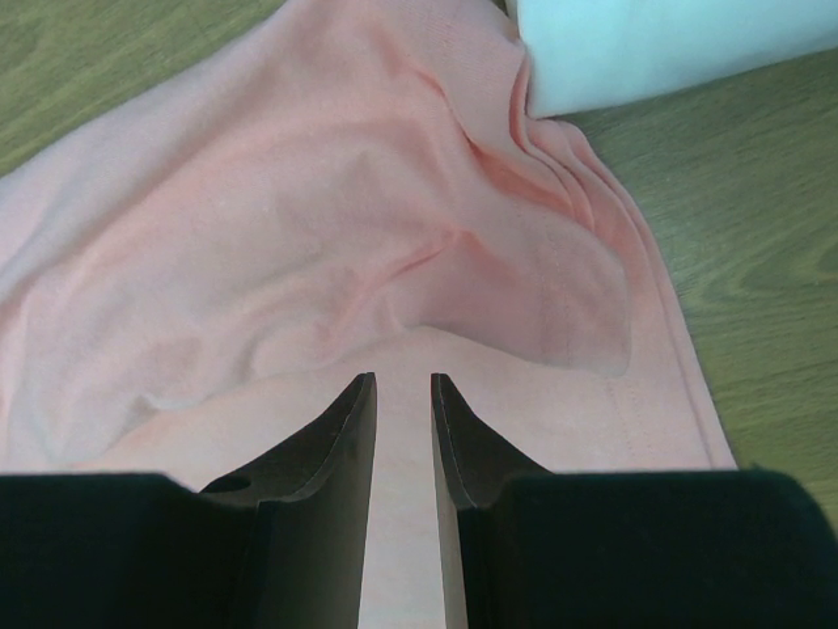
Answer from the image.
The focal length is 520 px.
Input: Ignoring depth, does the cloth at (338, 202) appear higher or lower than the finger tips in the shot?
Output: higher
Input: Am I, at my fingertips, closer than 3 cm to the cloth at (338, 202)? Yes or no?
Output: no
